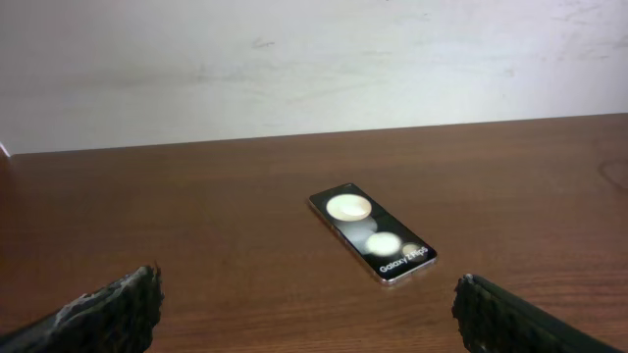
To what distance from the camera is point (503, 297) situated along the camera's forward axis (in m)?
0.078

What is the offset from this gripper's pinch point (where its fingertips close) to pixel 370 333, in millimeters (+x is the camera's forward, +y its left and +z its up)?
(167, -47, -96)

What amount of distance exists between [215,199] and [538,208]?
1.377 ft

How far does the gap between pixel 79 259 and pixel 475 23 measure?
669mm

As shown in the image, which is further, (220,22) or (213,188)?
(220,22)

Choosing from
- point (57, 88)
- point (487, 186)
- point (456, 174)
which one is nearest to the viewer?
point (487, 186)

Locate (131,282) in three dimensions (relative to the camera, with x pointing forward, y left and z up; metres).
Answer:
(0.083, 0.048, -0.028)

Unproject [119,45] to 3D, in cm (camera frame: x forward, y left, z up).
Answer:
(52.2, 32.3, 21.8)

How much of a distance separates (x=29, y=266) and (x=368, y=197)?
40.0 cm

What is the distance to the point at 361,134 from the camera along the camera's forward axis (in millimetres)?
608

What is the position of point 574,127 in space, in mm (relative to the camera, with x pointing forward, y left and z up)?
(586, -484, 92)

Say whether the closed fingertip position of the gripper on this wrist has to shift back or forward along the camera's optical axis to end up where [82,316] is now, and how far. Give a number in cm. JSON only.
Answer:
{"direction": "back", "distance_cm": 2.9}

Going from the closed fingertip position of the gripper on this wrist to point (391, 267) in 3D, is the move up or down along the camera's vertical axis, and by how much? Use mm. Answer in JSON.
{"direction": "down", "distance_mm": 56}

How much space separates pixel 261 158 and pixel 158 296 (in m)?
0.459

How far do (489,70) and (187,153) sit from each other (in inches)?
22.41

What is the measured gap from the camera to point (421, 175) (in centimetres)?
47.2

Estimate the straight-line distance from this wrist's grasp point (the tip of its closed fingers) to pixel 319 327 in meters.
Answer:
0.197

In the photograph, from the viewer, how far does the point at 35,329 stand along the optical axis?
61 mm

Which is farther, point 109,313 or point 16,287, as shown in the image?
point 16,287

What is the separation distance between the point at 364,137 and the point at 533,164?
271 mm

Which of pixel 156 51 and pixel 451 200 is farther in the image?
pixel 156 51

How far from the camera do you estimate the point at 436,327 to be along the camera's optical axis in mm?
264

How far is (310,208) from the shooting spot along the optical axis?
0.417 meters

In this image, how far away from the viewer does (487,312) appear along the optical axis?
8.3cm

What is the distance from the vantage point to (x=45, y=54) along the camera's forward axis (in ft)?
1.712

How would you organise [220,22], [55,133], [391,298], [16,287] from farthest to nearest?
[55,133] > [220,22] > [16,287] > [391,298]

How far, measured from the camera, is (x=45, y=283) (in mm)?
327
